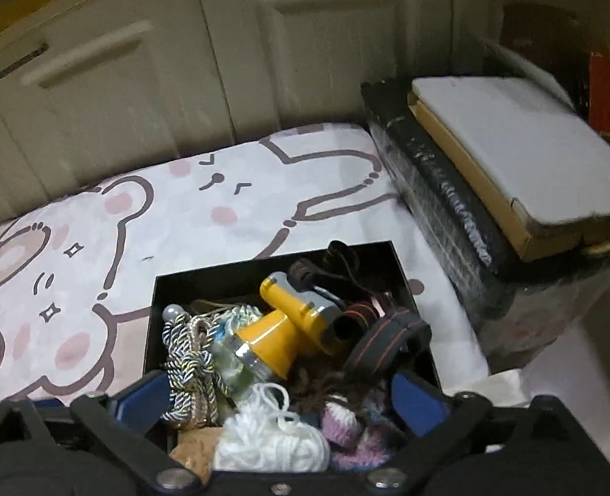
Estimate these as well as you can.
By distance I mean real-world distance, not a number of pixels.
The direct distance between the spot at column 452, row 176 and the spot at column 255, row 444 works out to 11 inches.
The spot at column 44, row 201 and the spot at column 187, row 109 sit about 13 inches from each other.
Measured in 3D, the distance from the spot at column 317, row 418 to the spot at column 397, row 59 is 19 inches.
